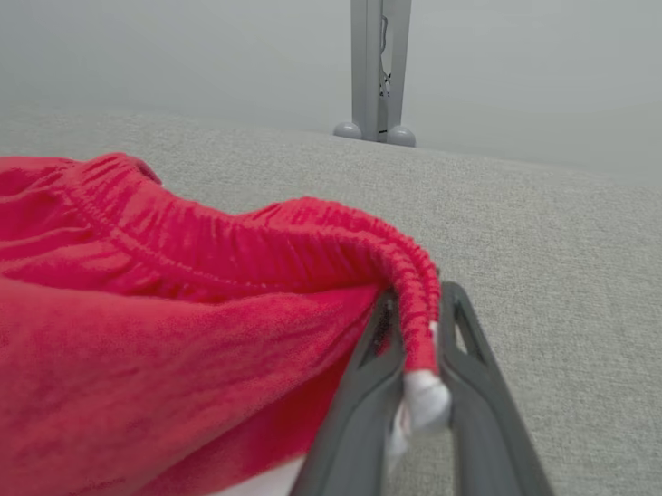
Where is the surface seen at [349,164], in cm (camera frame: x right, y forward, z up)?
(1.2, 29.0, 5.3)

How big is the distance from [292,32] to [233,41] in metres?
0.077

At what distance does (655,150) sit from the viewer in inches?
20.29

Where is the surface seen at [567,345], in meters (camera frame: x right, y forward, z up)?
(0.096, 0.169, -0.040)

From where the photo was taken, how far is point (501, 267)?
0.206 m

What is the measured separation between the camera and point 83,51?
2.104ft

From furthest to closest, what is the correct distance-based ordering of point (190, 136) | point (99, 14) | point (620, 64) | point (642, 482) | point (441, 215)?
point (99, 14), point (620, 64), point (190, 136), point (441, 215), point (642, 482)

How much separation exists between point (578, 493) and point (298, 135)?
0.907 ft

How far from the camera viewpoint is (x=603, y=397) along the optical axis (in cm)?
15.0

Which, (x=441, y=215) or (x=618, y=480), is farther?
(x=441, y=215)

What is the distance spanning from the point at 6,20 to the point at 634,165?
0.834 metres

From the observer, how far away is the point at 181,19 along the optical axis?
22.77 inches

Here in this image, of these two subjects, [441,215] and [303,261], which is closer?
[303,261]

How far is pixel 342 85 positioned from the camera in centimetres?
58.0

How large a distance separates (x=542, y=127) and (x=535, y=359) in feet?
1.545

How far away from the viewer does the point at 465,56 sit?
0.521 m

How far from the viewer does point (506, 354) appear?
0.166m
